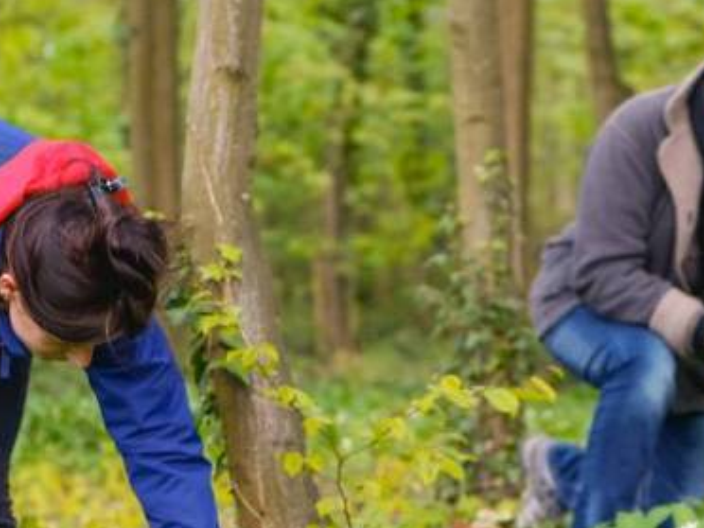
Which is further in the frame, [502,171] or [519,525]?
[502,171]

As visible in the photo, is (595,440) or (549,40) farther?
(549,40)

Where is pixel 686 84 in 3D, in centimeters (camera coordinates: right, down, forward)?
(94, -50, 561)

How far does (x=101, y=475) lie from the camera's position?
9284mm

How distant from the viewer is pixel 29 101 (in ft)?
62.3

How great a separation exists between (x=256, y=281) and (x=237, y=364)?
0.29 metres

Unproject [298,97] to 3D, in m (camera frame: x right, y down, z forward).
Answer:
(-0.48, -1.48, 17.87)

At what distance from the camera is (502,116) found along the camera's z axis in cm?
806

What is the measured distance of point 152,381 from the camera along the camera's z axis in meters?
4.00

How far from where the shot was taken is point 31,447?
10.1 metres

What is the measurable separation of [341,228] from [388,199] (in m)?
6.59

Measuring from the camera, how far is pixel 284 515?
14.6 ft

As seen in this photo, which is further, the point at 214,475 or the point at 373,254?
the point at 373,254

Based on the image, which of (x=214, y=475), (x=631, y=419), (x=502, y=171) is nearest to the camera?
(x=214, y=475)

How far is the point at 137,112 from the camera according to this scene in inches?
488

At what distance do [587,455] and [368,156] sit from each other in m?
15.6

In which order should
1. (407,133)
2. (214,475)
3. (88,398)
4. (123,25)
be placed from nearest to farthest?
(214,475), (88,398), (123,25), (407,133)

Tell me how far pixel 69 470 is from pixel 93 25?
9.04 metres

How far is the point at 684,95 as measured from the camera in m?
5.61

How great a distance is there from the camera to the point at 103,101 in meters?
20.0

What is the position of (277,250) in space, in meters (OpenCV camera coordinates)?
(-0.90, -0.16, 24.21)

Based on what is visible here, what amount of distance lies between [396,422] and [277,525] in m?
0.44

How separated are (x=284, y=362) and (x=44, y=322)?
1204 millimetres
